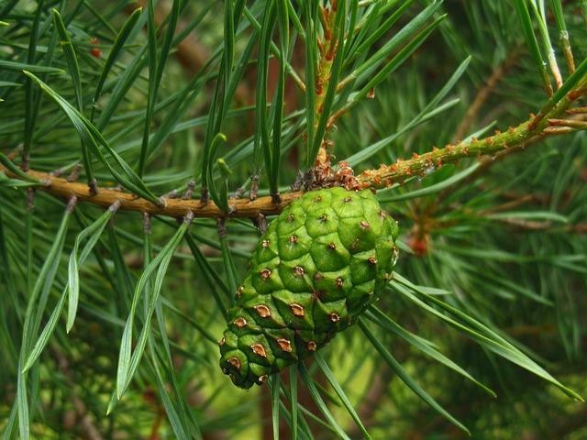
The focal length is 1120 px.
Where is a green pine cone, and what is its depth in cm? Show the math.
Location: (307, 281)
Edge pixels: (230, 377), (375, 199)
Size in pixels = √((375 − 230)² + (377 − 199)²) = 230 px
Real size ≈ 4.3 cm
Distance from the camera = focal length × real size ÷ size in pixels = 1120 × 4.3 ÷ 230 = 20.9 cm
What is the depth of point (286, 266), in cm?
20.9
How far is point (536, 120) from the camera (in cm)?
21.0
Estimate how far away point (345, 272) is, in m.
0.207
